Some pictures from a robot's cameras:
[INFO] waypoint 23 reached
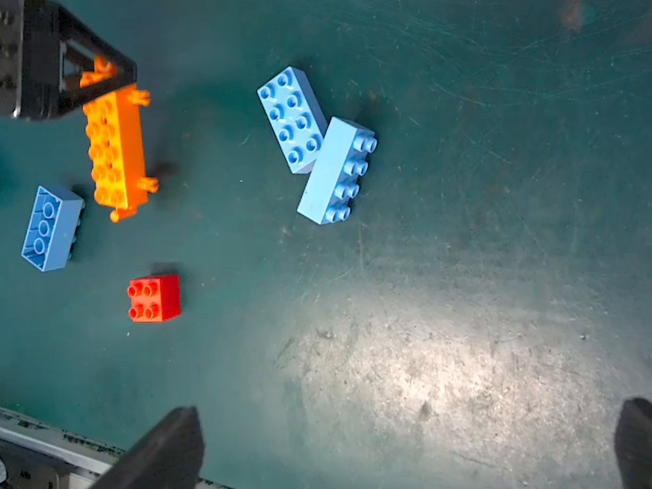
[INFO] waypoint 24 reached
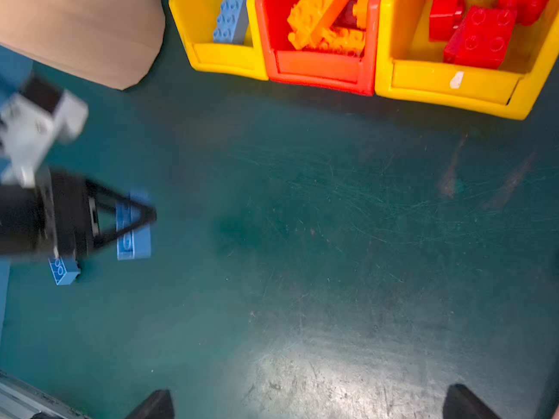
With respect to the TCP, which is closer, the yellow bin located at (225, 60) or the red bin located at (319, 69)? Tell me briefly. The red bin is nearer.
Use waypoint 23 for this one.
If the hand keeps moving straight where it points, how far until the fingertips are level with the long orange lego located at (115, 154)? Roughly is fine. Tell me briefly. Approximately 252 mm.
